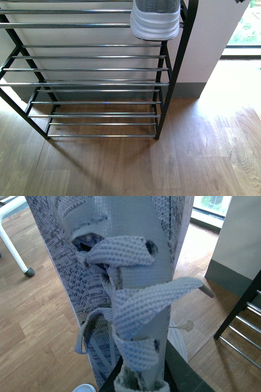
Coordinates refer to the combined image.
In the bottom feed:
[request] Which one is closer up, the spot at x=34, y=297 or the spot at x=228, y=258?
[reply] The spot at x=228, y=258.
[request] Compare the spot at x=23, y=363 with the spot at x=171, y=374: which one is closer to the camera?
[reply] The spot at x=171, y=374.
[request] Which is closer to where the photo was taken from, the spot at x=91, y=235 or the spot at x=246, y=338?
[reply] The spot at x=91, y=235.
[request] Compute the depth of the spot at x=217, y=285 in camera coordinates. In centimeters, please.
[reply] About 74.1 cm.
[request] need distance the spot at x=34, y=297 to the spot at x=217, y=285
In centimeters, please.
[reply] About 94.2 cm.
